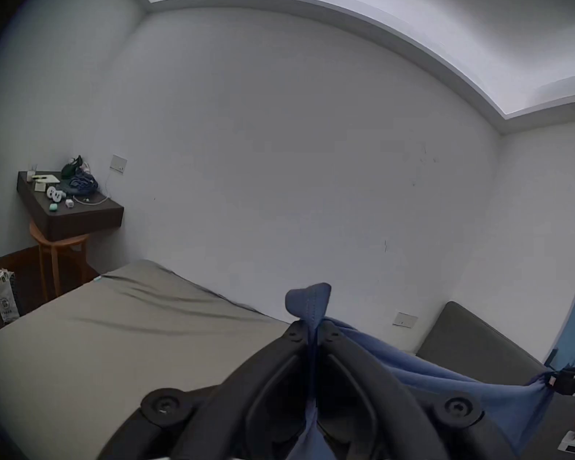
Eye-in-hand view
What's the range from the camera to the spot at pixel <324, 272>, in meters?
1.102m
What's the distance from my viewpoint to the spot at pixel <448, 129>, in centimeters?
93.4cm
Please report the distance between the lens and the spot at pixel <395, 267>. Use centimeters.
107.4cm
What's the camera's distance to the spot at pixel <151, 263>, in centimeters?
112.4cm
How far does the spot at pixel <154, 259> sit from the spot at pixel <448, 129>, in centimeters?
203.5cm
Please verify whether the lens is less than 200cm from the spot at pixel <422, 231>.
yes
